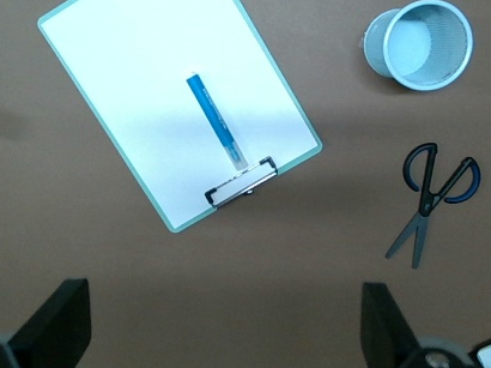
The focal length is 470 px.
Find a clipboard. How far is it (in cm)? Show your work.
Location: (165, 18)
Opposite edges: (104, 128), (259, 35)
Size in pixels = sqrt((259 - 104)**2 + (128 - 35)**2) = 181 px
Physical size ~ 22.1 cm
Depth = focal length * physical size / size in pixels = 470 * 22.1 / 181 = 57.4 cm
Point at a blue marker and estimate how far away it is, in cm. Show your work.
Location: (216, 120)
Opposite edges: (191, 77), (243, 169)
Size in pixels = sqrt((243 - 191)**2 + (169 - 77)**2) = 106 px
Physical size ~ 12.9 cm
Depth = focal length * physical size / size in pixels = 470 * 12.9 / 106 = 57.2 cm
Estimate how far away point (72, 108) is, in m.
0.57
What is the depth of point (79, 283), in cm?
14.3
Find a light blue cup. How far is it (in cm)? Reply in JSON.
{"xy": [418, 44], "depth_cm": 54.8}
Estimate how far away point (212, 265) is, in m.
0.60
